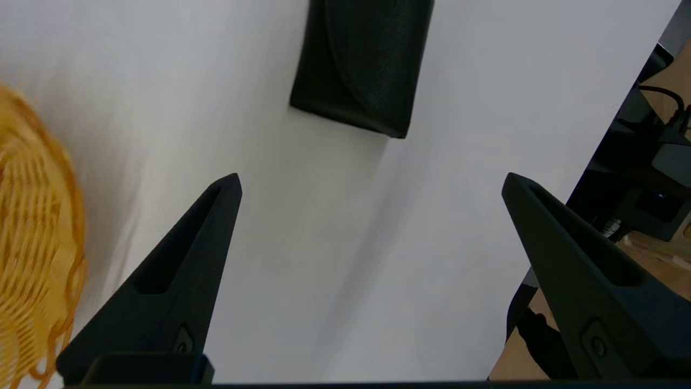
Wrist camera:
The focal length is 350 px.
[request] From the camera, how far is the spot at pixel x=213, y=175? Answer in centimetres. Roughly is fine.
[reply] Approx. 22 cm
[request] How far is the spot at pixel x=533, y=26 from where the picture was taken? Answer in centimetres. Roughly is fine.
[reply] Approx. 24 cm
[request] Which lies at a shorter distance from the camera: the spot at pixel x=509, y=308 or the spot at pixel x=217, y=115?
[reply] The spot at pixel x=217, y=115
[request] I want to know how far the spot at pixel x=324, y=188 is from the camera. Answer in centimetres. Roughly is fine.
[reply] Approx. 24 cm
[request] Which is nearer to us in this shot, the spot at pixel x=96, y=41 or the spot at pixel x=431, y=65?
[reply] The spot at pixel x=96, y=41
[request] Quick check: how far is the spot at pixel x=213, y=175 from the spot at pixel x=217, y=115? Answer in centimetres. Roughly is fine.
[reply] Approx. 4 cm
